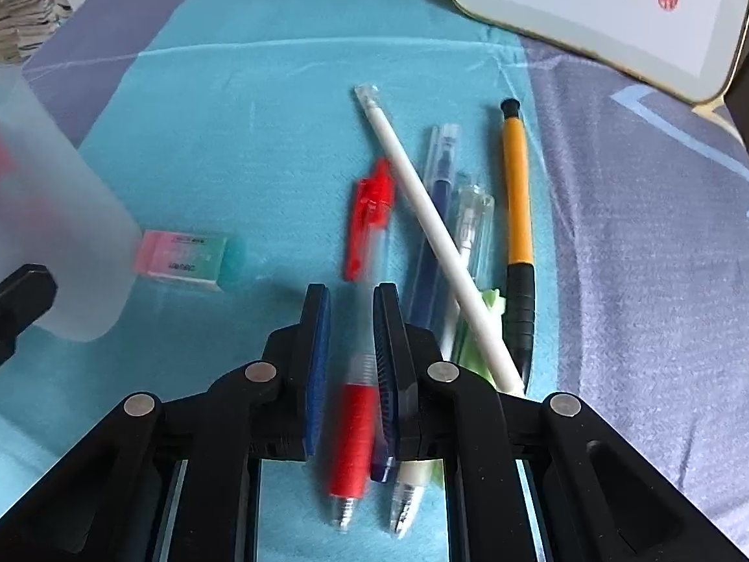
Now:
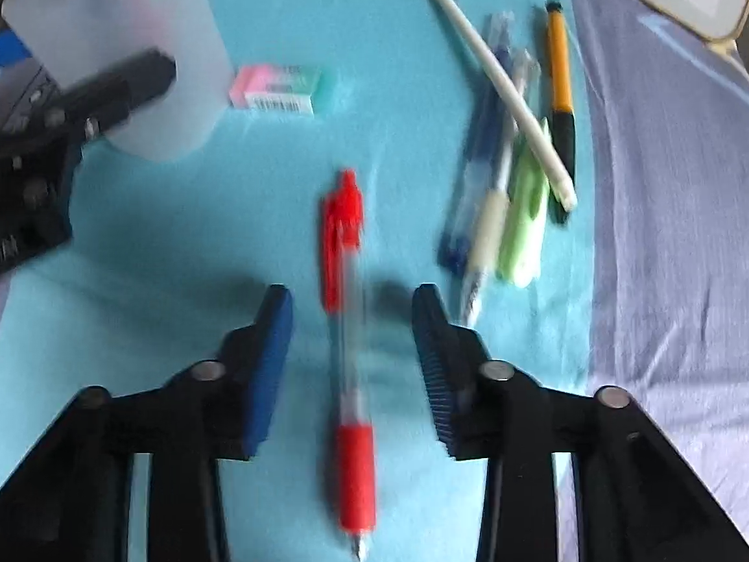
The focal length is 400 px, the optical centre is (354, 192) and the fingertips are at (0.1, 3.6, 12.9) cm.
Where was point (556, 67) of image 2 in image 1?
[512, 196]
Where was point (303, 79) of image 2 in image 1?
[207, 253]
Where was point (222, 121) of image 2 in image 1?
[134, 295]
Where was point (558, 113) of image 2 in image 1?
[515, 266]
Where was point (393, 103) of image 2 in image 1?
[314, 272]
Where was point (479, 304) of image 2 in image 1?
[412, 514]
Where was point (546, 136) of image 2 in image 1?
[497, 311]
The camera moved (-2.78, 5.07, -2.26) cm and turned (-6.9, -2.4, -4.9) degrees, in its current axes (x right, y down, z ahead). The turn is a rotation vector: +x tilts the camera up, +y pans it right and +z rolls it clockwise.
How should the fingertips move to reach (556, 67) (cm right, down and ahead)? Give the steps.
In image 1: (512, 196)
Lens distortion: too large to triangulate
Depth ≈ 16.5 cm
Right of the camera ≈ 9.5 cm
Down from the camera ≈ -5.9 cm
From the fingertips = (right, down, depth) - fingertips = (9.5, -5.9, 16.5) - (0.1, 3.6, 12.9) = (9.4, -9.5, 3.6) cm
Would closing now pinch that exact spot? no
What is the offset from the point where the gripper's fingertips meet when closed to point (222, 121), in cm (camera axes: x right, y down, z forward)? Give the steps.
In image 1: (134, 295)
Lens distortion: too large to triangulate
Depth ≈ 17.4 cm
Right of the camera ≈ -6.0 cm
Down from the camera ≈ -3.2 cm
From the fingertips = (right, down, depth) - fingertips = (-6.0, -3.2, 17.4) - (0.1, 3.6, 12.9) = (-6.1, -6.8, 4.5) cm
Would closing now pinch that exact spot? no
